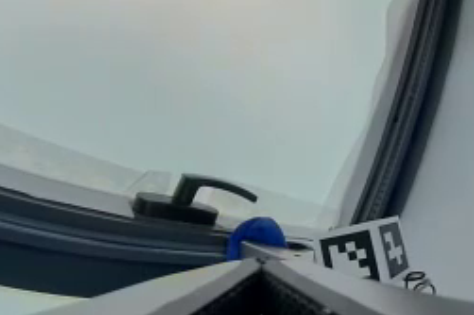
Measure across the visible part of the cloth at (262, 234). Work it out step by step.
Physical span ~ 7.4 cm
Edges: (227, 242), (283, 230)
Span in pixels = sqrt((283 - 227)**2 + (242 - 230)**2) = 57 px
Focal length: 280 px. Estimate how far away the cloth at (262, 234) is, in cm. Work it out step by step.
Depth = focal length * physical span / span in pixels = 280 * 7.4 / 57 = 36.4 cm
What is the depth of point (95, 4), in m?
0.28
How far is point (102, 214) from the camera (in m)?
0.28
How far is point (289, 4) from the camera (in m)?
0.43
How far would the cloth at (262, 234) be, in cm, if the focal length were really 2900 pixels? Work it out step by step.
Depth = focal length * physical span / span in pixels = 2900 * 7.4 / 57 = 376.5 cm
